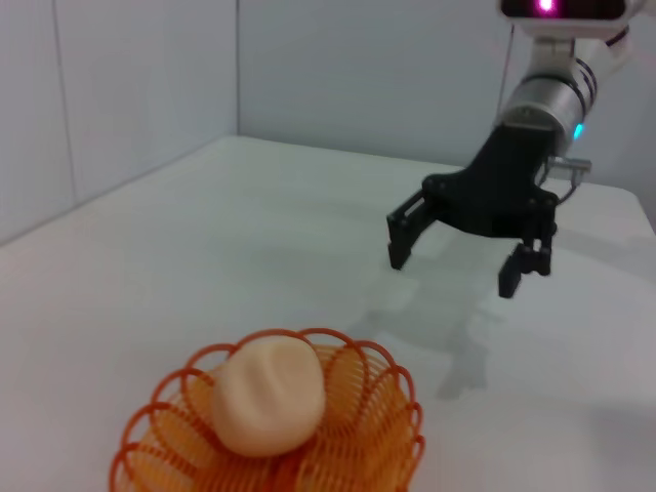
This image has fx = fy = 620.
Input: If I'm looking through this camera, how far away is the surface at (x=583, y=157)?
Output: about 86.5 centimeters
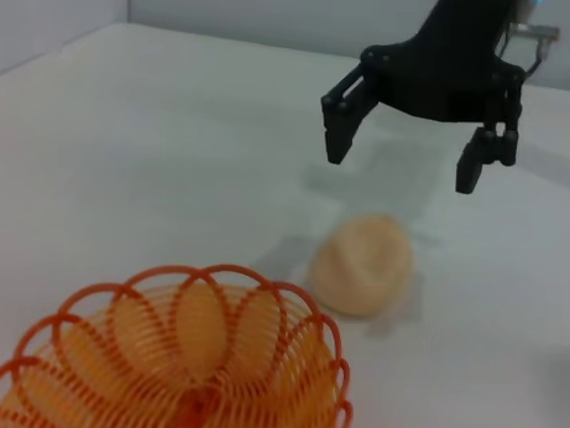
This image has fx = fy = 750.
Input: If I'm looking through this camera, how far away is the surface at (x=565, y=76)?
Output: about 87.6 centimeters
